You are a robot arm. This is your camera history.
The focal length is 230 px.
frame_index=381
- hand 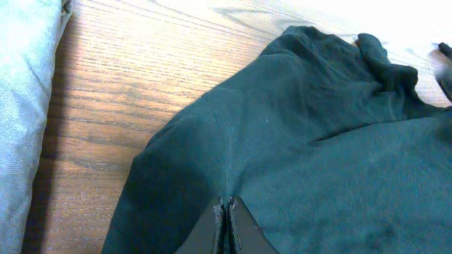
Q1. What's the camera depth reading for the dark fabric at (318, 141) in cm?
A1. roughly 23.2 cm

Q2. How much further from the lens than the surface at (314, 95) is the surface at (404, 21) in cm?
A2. roughly 24.0 cm

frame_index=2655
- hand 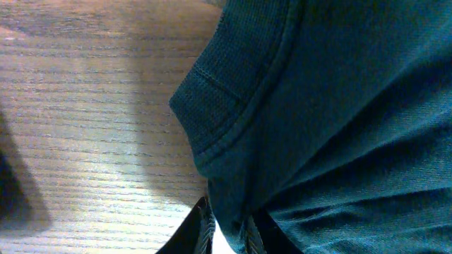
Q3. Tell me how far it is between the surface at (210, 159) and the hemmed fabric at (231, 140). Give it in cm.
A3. roughly 1.1 cm

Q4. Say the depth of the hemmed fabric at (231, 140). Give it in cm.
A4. roughly 8.4 cm

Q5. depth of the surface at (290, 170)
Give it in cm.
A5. roughly 8.8 cm

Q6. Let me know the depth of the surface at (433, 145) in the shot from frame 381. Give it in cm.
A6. roughly 28.7 cm

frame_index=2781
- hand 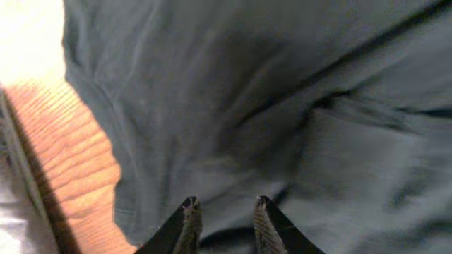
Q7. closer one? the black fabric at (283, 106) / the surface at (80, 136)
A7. the black fabric at (283, 106)

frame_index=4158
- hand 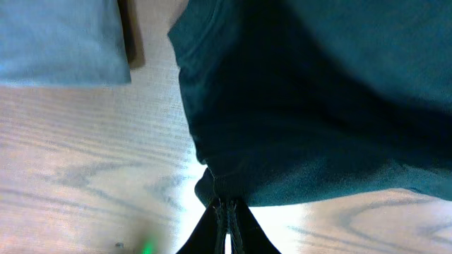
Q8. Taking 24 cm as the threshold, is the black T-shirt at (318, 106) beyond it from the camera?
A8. no

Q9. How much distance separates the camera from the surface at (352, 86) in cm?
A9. roughly 18.4 cm

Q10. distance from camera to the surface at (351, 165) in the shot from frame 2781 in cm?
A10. roughly 13.5 cm

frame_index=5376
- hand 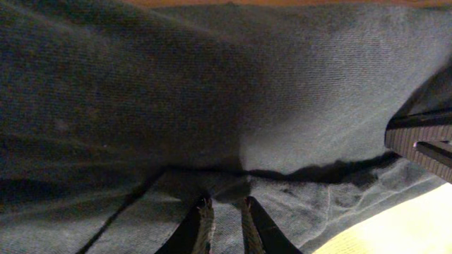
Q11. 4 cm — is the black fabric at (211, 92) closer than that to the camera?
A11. no

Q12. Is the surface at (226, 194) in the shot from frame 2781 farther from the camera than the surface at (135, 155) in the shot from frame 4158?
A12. no

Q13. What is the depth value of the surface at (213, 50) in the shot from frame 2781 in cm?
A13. roughly 16.5 cm

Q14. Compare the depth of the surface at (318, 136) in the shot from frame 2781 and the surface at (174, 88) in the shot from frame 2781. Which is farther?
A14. the surface at (174, 88) in the shot from frame 2781

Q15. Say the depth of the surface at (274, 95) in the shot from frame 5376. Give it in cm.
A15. roughly 8.2 cm

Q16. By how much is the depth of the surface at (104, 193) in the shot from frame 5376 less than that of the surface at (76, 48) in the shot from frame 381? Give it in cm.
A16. 12.5 cm

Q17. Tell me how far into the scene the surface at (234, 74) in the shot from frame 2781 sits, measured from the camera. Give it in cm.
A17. roughly 16.0 cm

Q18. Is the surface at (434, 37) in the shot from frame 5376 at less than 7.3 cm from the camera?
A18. no

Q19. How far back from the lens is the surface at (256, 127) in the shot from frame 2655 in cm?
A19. roughly 8.4 cm

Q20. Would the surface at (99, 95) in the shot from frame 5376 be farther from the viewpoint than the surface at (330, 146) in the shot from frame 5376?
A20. no

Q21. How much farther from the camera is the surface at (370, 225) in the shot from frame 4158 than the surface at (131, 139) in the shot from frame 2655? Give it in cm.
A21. 16.6 cm

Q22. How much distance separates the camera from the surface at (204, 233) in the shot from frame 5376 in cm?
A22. roughly 6.6 cm

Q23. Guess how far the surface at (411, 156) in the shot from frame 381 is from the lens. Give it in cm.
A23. roughly 26.0 cm

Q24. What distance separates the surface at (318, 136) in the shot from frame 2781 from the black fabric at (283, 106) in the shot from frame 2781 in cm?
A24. roughly 2.9 cm

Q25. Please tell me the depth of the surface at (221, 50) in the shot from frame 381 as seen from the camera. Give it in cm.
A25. roughly 27.2 cm

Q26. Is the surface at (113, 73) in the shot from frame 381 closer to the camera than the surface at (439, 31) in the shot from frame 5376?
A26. no

